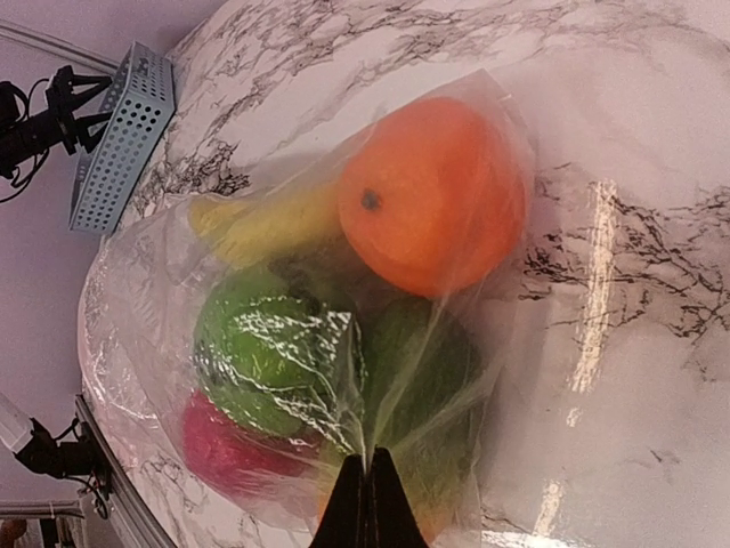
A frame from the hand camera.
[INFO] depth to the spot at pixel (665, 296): 0.119 meters.
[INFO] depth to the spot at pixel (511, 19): 0.178 meters.
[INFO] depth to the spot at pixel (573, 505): 0.125 meters.
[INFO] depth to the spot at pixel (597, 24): 0.145 meters.
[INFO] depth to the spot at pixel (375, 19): 0.250 meters.
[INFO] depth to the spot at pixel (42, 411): 0.632 meters.
